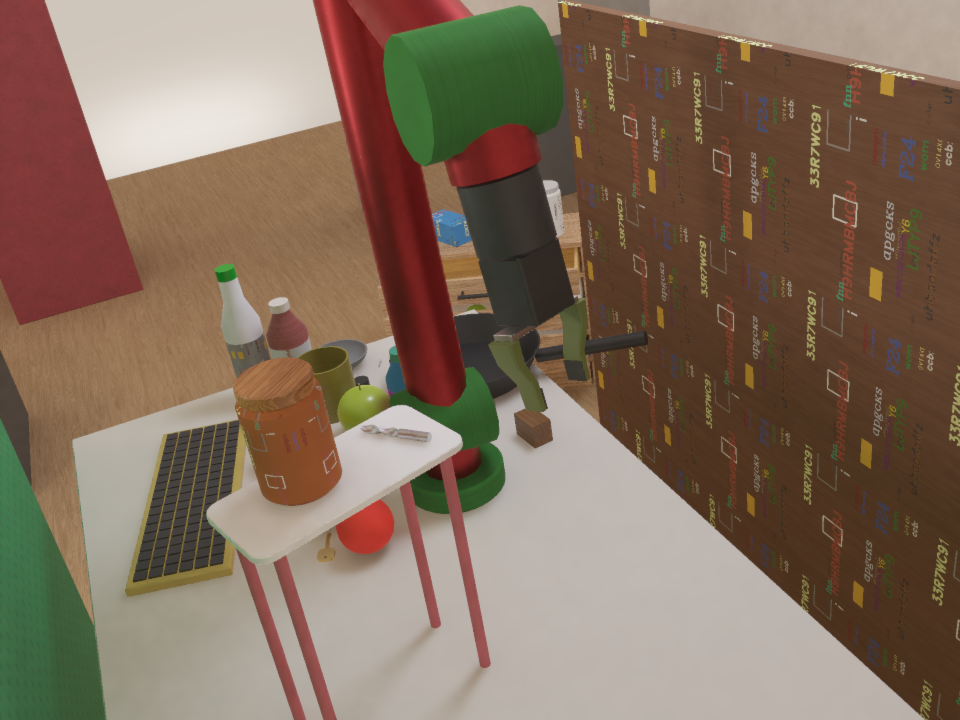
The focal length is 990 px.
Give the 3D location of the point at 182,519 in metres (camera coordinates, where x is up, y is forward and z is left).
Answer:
(-0.211, 1.313, 0.394)

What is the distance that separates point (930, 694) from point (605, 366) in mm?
825

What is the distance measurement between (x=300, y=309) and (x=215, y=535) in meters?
2.39

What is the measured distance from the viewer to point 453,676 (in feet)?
3.38

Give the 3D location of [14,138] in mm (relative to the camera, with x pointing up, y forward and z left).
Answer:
(800, 3577, 1681)

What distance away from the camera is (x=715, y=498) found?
5.427ft

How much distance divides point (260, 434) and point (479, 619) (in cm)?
32.9

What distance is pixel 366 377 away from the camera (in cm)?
158.3

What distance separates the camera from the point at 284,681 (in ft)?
3.20

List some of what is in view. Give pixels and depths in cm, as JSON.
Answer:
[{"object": "keyboard", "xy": [182, 507], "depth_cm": 133.7}, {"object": "jar", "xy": [287, 431], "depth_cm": 81.3}]

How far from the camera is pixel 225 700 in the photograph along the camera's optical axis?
1.05 meters

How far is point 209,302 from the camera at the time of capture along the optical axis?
3780 mm

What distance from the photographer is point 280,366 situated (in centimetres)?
84.1

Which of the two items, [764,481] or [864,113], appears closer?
[864,113]

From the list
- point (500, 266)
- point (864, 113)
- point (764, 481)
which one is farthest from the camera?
point (764, 481)

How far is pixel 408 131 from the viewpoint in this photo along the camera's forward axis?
78.8 centimetres

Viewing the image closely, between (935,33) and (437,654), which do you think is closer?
(437,654)

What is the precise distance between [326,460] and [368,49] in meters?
0.46
